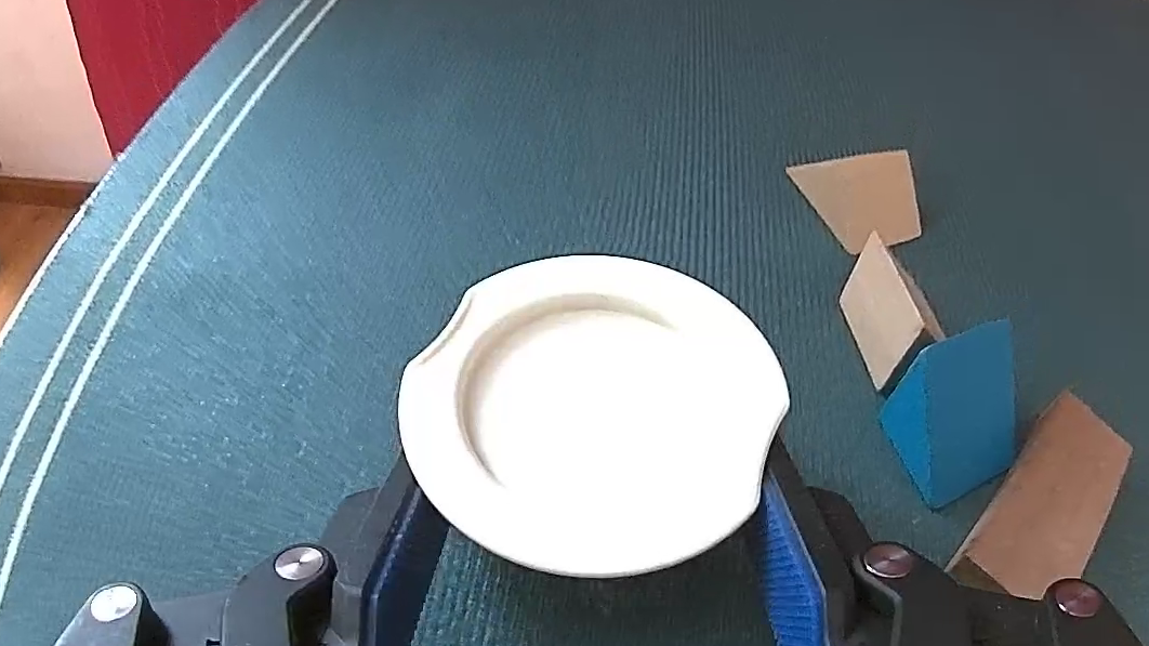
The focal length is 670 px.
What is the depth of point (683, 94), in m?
0.238
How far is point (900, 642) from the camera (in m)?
0.062
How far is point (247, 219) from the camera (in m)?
0.186
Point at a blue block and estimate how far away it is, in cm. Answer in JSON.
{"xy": [948, 414], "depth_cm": 12.8}
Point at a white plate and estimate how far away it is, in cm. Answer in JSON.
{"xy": [593, 414], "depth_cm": 11.3}
